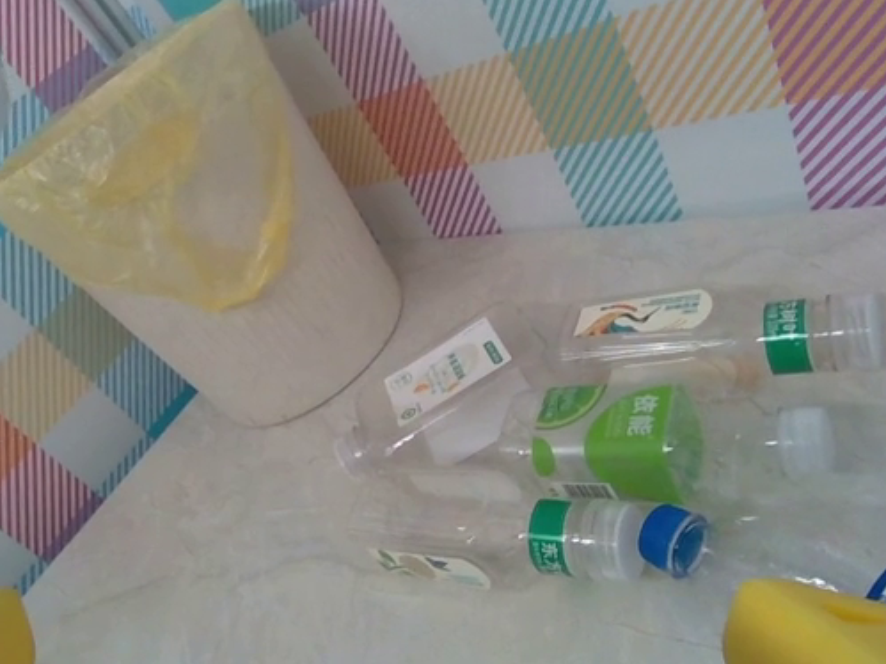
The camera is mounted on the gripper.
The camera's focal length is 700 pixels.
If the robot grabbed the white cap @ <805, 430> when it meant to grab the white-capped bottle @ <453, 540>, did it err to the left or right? right
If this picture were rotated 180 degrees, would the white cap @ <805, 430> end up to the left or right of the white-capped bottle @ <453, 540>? left
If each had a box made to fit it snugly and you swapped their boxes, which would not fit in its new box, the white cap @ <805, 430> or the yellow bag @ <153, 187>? the yellow bag
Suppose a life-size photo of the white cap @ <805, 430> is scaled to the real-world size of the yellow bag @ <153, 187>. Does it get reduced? no
